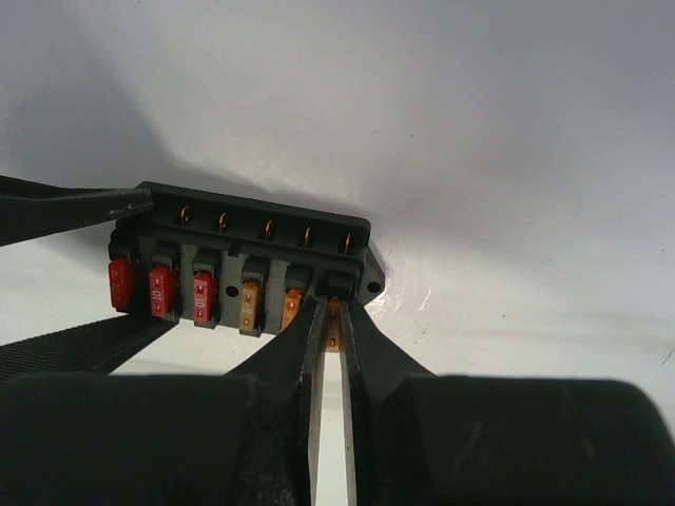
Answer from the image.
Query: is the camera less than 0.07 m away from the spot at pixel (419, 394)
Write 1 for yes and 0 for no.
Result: 1
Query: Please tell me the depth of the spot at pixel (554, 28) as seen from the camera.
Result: 0.13 m
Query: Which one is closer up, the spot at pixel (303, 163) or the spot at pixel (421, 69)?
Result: the spot at pixel (421, 69)
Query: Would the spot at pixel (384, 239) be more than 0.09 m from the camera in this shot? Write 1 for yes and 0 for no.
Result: 1
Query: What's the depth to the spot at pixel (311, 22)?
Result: 0.13 m
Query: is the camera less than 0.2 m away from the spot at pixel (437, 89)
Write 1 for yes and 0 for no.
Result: 1
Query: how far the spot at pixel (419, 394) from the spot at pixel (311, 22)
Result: 0.13 m
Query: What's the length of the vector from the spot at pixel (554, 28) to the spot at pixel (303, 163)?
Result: 0.09 m
